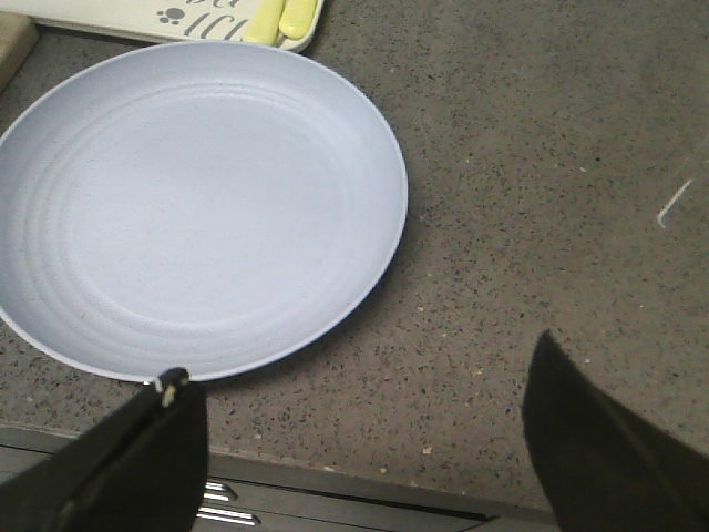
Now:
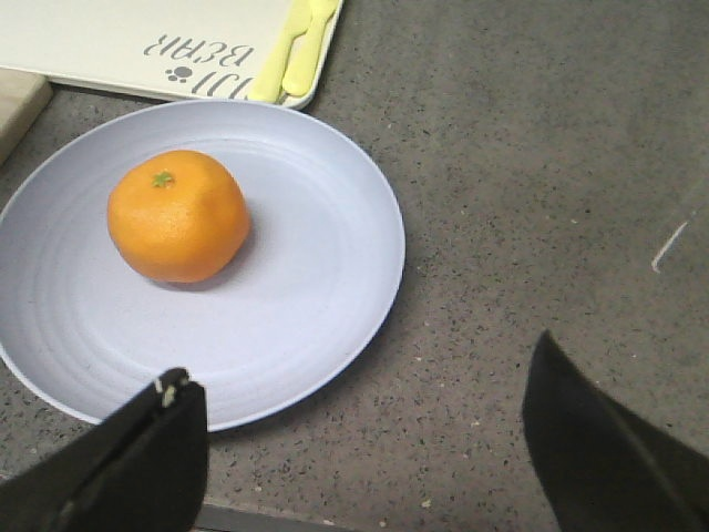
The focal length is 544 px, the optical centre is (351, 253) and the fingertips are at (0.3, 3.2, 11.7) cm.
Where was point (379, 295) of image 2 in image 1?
[380, 245]
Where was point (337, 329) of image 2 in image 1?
[337, 279]
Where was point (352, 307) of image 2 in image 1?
[353, 257]
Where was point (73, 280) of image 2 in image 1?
[64, 229]
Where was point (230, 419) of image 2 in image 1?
[229, 367]
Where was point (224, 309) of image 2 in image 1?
[221, 258]
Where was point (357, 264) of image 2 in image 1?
[357, 214]
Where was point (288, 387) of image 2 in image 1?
[287, 336]
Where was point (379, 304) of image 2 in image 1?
[380, 253]
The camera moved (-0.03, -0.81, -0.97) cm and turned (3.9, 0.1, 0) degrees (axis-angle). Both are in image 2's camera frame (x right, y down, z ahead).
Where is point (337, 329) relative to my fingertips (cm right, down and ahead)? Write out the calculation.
Match in image 1: (337, 279)
Lens distortion: small
With the camera's turn undone = (337, 279) rotated by (-3.9, -0.1, 0) degrees = (336, 316)
Shift in y = 316 - 329 = -13 px
Pixels from centre = 316 - 253 = 63 px
Depth = (focal length × move down - pixels from centre × move ahead) / shift = (544 × (-0.81) - 63 × (-0.97)) / (-13) = (-440.64 - (-61.11)) / (-13) = -379.53 / (-13) = 29.2 cm
Right of the camera = (x - centre x) × depth / focal length = (337 - 351) × 29.2 / 544 = -0.8 cm
Down from the camera = (y - centre y) × depth / focal length = (329 - 253) × 29.2 / 544 = 4.1 cm
Offset = (right, down, depth) - fingertips = (-0.8, 4.1, 29.2) - (0.3, 3.2, 11.7) = (-1.1, 0.9, 17.5) cm
Is that point where the fingertips would close? no
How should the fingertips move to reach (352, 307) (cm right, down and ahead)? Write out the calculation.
Match in image 1: (353, 257)
Lens distortion: small
With the camera's turn undone = (353, 257) rotated by (-3.9, -0.1, 0) degrees = (352, 294)
Shift in y = 294 - 307 = -13 px
Pixels from centre = 294 - 253 = 41 px
Depth = (focal length × move down - pixels from centre × move ahead) / shift = (544 × (-0.81) - 41 × (-0.97)) / (-13) = (-440.64 - (-39.77)) / (-13) = -400.87 / (-13) = 30.8 cm
Right of the camera = (x - centre x) × depth / focal length = (352 - 351) × 30.8 / 544 = 0.1 cm
Down from the camera = (y - centre y) × depth / focal length = (307 - 253) × 30.8 / 544 = 3.1 cm
Offset = (right, down, depth) - fingertips = (0.1, 3.1, 30.8) - (0.3, 3.2, 11.7) = (-0.2, -0.1, 19.1) cm
Is that point where the fingertips would close? no
